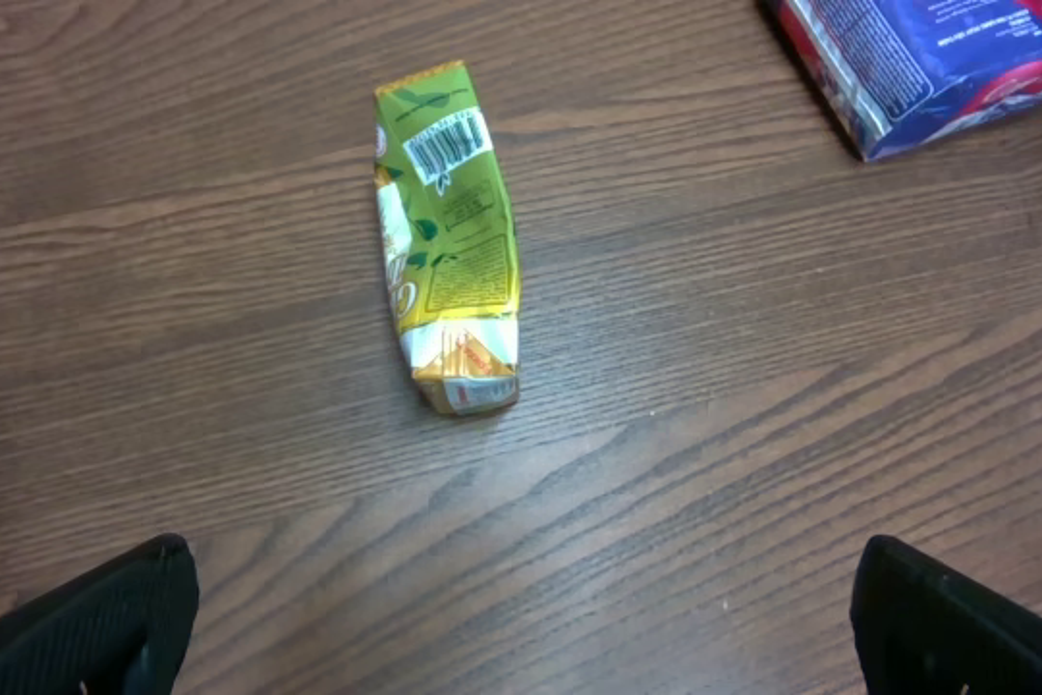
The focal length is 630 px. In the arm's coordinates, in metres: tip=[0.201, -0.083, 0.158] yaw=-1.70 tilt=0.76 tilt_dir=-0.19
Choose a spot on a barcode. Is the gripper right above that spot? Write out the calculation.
Barcode: at (454, 141)
Where the gripper would land: (484, 555)
Gap right in the picture ≈ -0.017 m
Gap up in the picture ≈ 0.151 m
Picture right, in the arm's axes = (cos(yaw), sin(yaw)) = (cos(-1.70), sin(-1.70)) = (-0.129, -0.992)
Picture up, in the arm's axes = (-sin(yaw), cos(yaw)) = (0.992, -0.129)
Move = gap right * picture right + gap up * picture up = -0.017 * (-0.129, -0.992) + 0.151 * (0.992, -0.129) = (0.152, -0.003) m
New position = tip + move = (0.201, -0.083) + (0.152, -0.003) = (0.353, -0.086) m
Distance to move = sqrt(0.152^2 + (-0.003)^2) = 0.152 m
Lined up (within 0.02 m)? 0.152 >= 0.02, so no
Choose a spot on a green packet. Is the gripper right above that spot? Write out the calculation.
Green packet: at (444, 205)
Where the gripper would land: (484, 555)
Gap right in the picture ≈ -0.020 m
Gap up in the picture ≈ 0.128 m
Picture right, in the arm's axes = (cos(yaw), sin(yaw)) = (cos(-1.70), sin(-1.70)) = (-0.129, -0.992)
Picture up, in the arm's axes = (-sin(yaw), cos(yaw)) = (0.992, -0.129)
Move = gap right * picture right + gap up * picture up = -0.020 * (-0.129, -0.992) + 0.128 * (0.992, -0.129) = (0.130, 0.003) m
New position = tip + move = (0.201, -0.083) + (0.130, 0.003) = (0.331, -0.080) m
Distance to move = sqrt(0.130^2 + 0.003^2) = 0.130 m
Lined up (within 0.02 m)? 0.130 >= 0.02, so no
